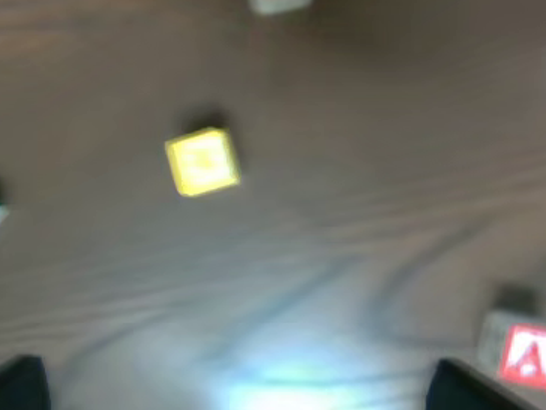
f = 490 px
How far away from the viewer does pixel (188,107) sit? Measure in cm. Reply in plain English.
The distance from the camera to pixel (188,107) is 29.2 cm.
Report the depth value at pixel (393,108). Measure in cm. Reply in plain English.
Pixel (393,108) is at a depth of 29.0 cm.
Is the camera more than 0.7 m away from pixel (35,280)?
no
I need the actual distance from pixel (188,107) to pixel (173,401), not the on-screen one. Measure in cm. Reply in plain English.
The segment joining pixel (188,107) and pixel (173,401) has a length of 18.4 cm.
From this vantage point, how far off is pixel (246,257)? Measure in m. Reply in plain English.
The camera sees pixel (246,257) at a depth of 0.297 m.
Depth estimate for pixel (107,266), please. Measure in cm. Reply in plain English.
Pixel (107,266) sits 30.0 cm from the camera.
